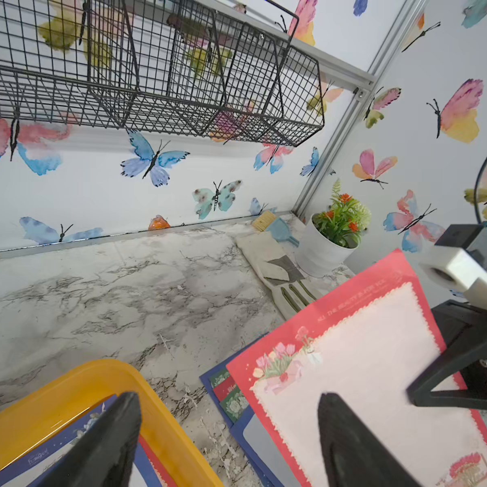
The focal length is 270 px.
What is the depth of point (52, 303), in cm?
42.5
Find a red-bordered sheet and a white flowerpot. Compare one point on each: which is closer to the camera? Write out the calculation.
Red-bordered sheet: at (359, 343), depth ≈ 20.8 cm
White flowerpot: at (321, 256), depth ≈ 65.5 cm
Compare the depths: 20.8 < 65.5
Closer: red-bordered sheet
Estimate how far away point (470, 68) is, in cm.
57.6
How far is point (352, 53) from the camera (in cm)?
63.3
